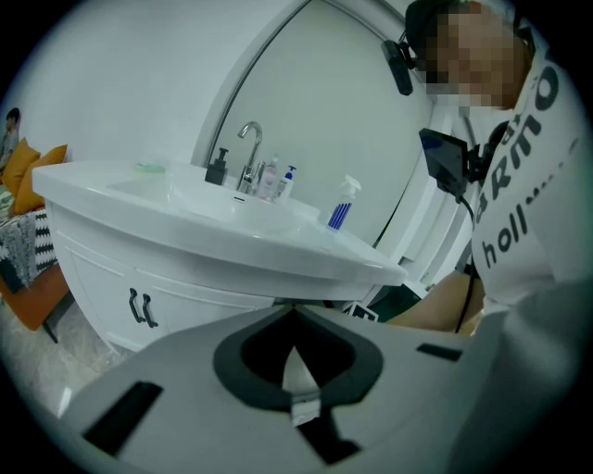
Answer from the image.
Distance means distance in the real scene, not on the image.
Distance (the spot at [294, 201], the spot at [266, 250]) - 20 inches
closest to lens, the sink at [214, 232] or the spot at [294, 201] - The sink at [214, 232]
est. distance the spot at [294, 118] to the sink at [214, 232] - 34 inches
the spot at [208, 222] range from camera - 6 inches
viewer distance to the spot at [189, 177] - 18 inches
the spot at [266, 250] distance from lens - 7 inches
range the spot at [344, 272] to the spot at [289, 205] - 18 inches
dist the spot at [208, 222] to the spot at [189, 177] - 19 inches
